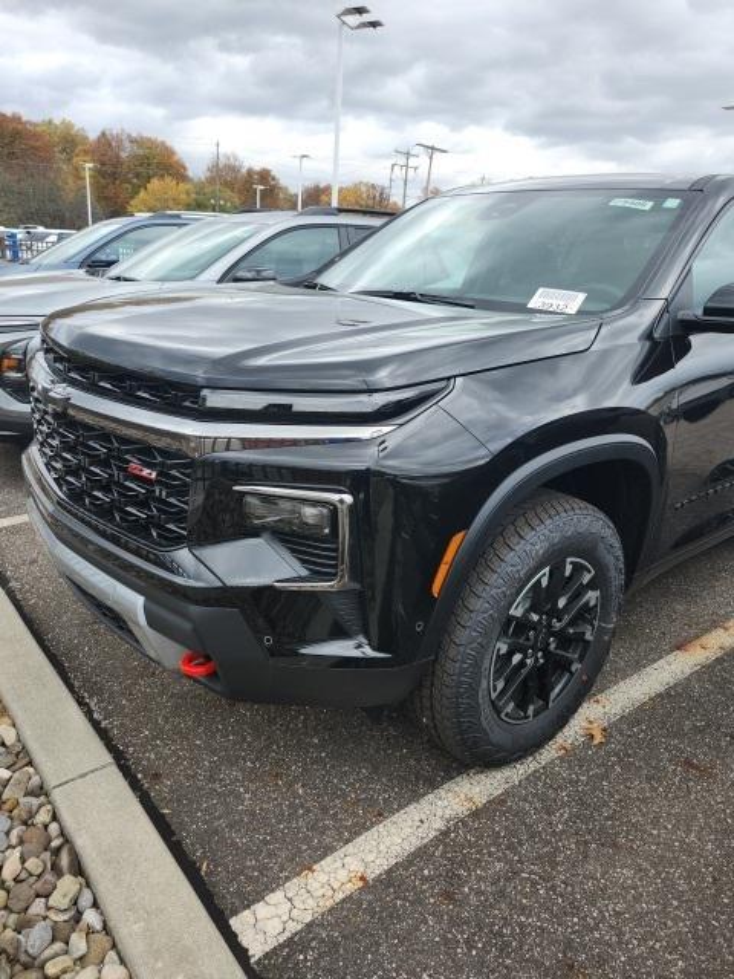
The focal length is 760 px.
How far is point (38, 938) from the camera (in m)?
1.80
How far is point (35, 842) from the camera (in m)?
2.07
